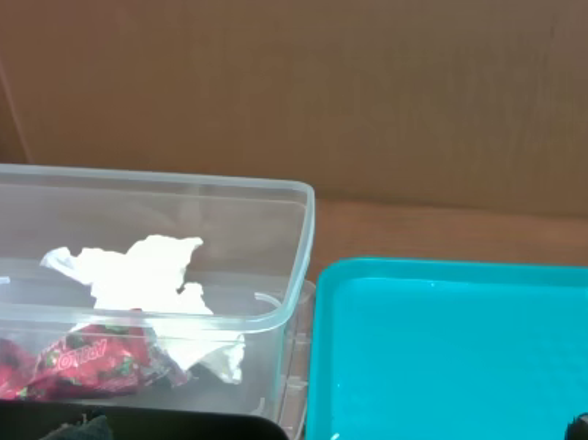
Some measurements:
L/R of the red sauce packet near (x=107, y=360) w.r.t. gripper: Left
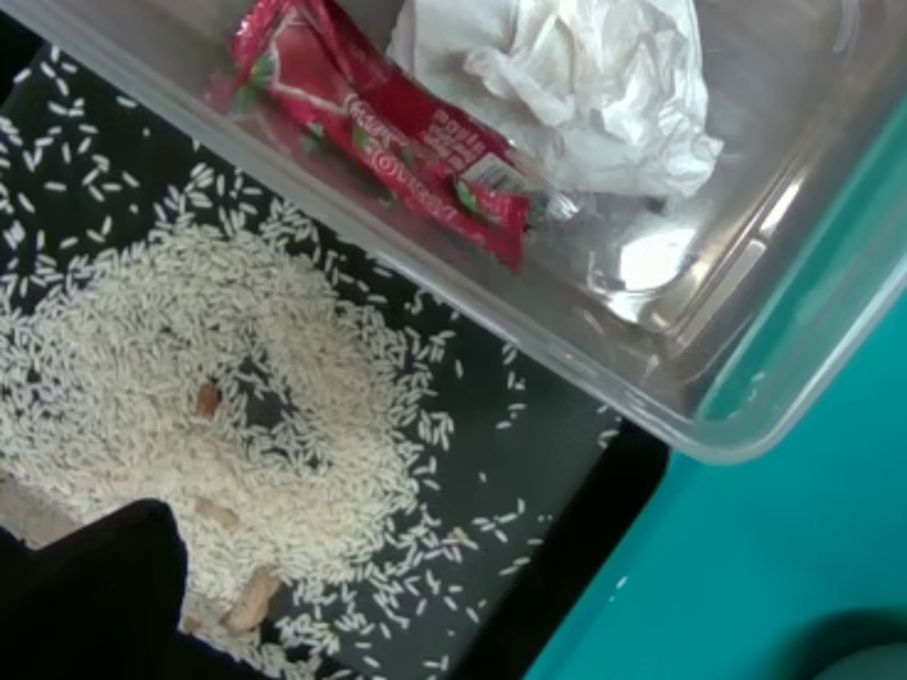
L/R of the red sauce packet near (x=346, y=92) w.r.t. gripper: Left
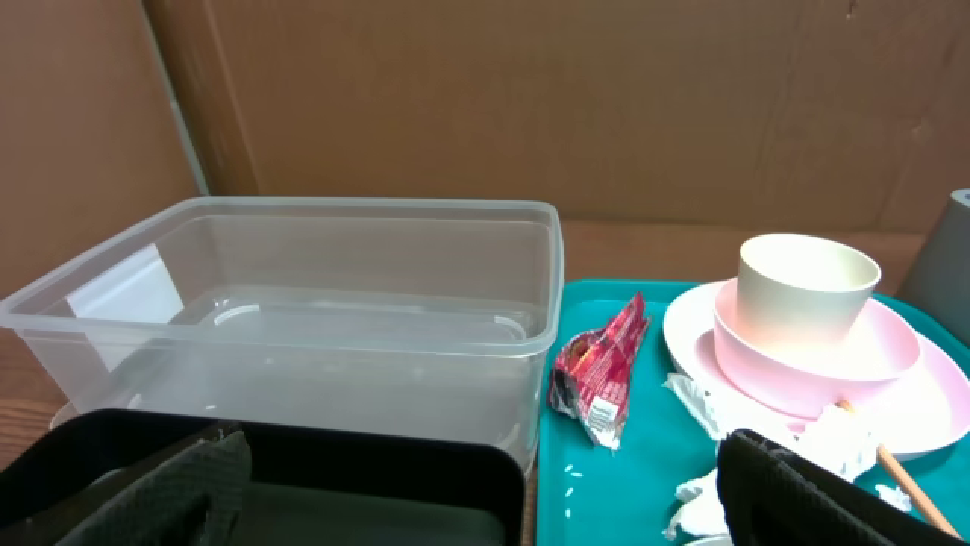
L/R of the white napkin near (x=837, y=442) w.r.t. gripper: Right
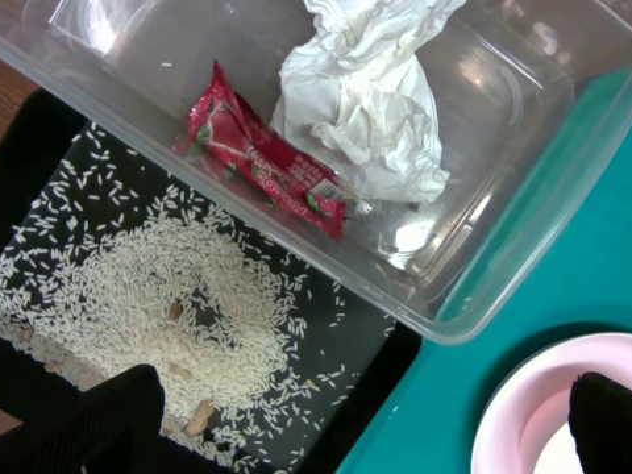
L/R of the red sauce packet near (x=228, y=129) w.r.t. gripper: Left
